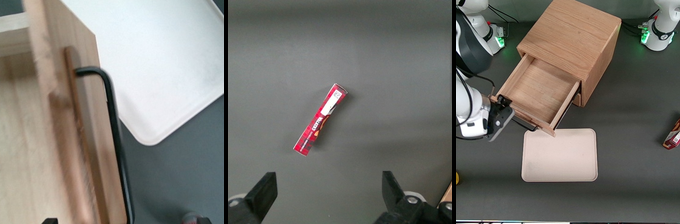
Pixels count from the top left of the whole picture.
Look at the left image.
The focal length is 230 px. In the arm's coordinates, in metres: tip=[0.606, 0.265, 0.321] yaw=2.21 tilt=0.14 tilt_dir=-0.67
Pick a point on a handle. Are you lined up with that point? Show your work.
Handle: pixel (119, 154)
Going straight down, the gripper lands at: (157, 141)
Gap right in the image ≈ -0.019 m
Gap up in the image ≈ 0.030 m (measured in the arm's xy plane; from this camera angle, the point appears below the landing spot)
Image right, in the arm's axes = (cos(yaw), sin(yaw)) = (cos(2.21), sin(2.21)) = (-0.597, 0.803)
Image up, in the arm's axes = (-sin(yaw), cos(yaw)) = (-0.803, -0.597)
Move = gap right · image right + gap up · image up = -0.019 · (-0.597, 0.803) + 0.030 · (-0.803, -0.597) = (-0.013, -0.033) m
Target = tip + move = (0.606, 0.265) + (-0.013, -0.033) = (0.593, 0.232) m
Distance to move = √((-0.013)² + (-0.033)²) = 0.035 m
Lined up (within 0.02 m)? 0.035 ≥ 0.02, so no
